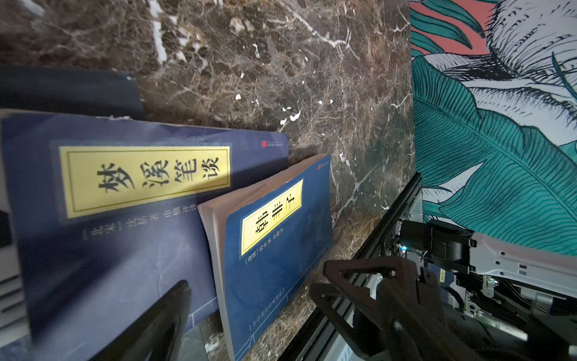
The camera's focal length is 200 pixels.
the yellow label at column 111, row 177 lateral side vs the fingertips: left
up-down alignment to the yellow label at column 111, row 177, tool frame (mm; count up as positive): 41
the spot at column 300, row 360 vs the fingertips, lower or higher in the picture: lower
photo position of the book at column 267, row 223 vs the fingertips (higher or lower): higher
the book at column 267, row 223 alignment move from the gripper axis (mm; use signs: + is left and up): [11, -24]
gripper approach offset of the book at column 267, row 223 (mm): 75
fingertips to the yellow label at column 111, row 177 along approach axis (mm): 30
